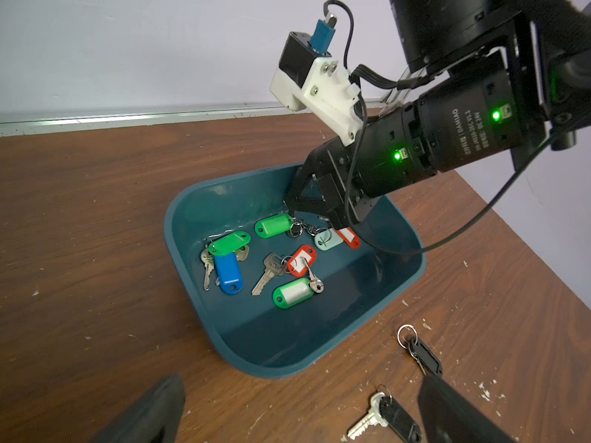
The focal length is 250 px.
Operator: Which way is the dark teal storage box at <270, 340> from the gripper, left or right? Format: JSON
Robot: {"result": "left"}
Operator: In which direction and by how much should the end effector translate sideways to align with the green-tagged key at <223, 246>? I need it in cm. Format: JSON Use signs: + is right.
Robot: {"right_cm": -7.5}
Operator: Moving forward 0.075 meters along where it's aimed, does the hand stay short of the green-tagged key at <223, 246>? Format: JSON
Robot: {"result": true}
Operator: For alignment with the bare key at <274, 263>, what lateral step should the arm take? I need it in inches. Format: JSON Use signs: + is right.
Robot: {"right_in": -0.9}
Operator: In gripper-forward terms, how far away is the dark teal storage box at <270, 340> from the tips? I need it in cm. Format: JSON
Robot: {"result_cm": 10.9}
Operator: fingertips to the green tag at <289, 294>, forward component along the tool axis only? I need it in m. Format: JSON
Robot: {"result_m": 0.145}
